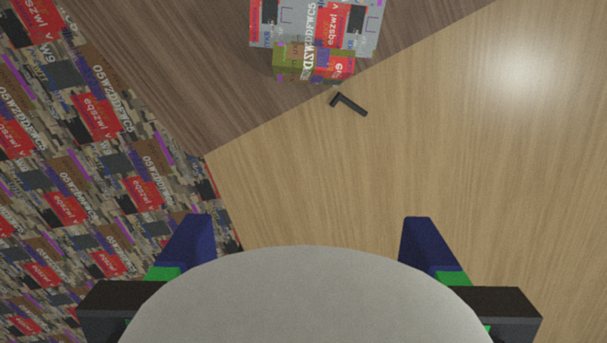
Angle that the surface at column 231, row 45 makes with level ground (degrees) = 0
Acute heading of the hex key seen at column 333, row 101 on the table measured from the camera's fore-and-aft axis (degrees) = 53
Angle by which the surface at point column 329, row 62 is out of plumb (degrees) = 64
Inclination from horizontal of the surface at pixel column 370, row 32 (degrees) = 0
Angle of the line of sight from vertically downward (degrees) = 32
